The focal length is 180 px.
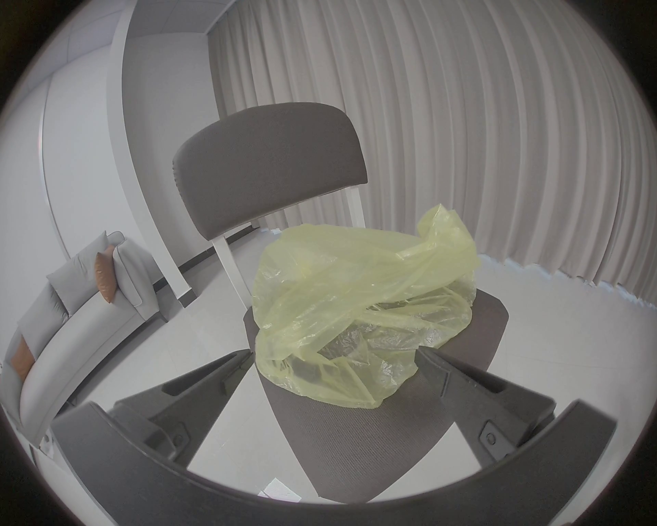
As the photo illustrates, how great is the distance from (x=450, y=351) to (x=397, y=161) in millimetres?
1149

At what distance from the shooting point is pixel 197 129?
1.392m

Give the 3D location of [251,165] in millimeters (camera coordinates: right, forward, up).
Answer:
(-130, 267, 166)

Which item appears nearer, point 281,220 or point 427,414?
point 427,414

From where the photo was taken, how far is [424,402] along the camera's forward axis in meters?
0.162

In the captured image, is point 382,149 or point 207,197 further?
point 382,149

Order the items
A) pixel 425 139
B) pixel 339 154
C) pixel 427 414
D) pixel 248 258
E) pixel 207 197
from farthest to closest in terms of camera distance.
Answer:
pixel 248 258
pixel 425 139
pixel 339 154
pixel 207 197
pixel 427 414

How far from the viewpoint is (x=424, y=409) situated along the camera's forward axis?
0.155m

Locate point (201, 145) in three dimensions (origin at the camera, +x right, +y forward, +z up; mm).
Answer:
(-207, 221, 193)

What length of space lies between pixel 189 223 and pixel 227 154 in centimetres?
192.2

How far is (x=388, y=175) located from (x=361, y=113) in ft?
1.498

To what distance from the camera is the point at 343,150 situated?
0.352m

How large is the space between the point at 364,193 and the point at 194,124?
6.577 feet

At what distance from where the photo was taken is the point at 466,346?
0.677 feet

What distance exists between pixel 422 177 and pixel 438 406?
1.170 m

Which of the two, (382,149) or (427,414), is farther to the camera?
(382,149)

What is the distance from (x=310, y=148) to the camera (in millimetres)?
313

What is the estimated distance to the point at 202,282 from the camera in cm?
142.1

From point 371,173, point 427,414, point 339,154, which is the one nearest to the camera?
point 427,414

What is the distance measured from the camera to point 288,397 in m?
0.199

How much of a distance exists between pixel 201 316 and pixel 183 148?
1.172m

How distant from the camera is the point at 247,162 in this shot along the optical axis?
0.862 ft

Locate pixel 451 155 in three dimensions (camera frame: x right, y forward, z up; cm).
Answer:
(69.8, 79.2, 60.9)
